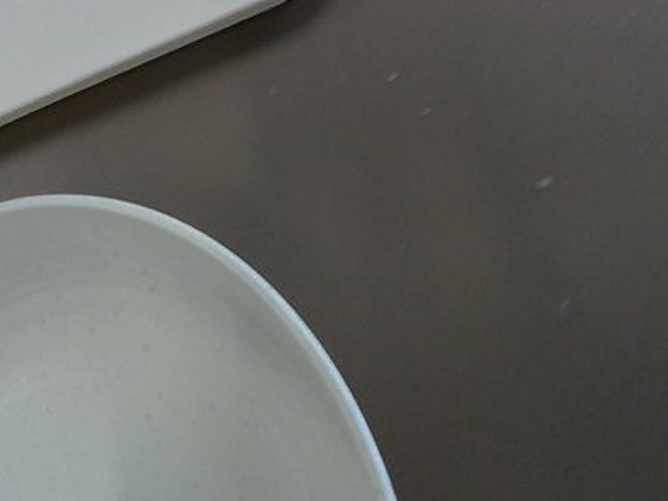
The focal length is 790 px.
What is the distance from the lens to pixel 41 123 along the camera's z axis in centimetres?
32.7

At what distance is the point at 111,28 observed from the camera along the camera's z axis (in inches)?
12.53

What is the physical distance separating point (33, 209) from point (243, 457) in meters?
0.081

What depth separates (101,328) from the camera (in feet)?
0.694

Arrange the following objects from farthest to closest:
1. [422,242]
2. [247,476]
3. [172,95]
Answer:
1. [172,95]
2. [422,242]
3. [247,476]

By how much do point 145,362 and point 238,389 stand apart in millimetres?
27

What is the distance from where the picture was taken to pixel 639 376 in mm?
210

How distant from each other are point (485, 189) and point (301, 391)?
0.086m

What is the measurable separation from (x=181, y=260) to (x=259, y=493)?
0.061m

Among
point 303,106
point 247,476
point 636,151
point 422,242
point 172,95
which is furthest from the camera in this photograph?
point 172,95

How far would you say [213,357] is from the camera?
8.11 inches

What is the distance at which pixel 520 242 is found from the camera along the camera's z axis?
0.230 metres

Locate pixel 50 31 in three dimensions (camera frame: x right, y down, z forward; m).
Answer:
(-0.122, -0.094, 0.334)

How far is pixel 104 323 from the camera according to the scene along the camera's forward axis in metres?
0.211

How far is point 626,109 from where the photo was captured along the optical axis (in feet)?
0.735

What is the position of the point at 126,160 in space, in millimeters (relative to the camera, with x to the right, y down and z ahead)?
(-80, -35, 302)

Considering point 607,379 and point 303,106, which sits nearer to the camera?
point 607,379

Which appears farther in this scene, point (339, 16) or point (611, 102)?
point (339, 16)

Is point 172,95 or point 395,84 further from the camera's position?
point 172,95

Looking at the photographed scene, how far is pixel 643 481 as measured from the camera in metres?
0.205

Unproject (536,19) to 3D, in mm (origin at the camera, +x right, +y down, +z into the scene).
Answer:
(63, -72, 241)

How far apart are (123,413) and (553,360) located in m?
0.118
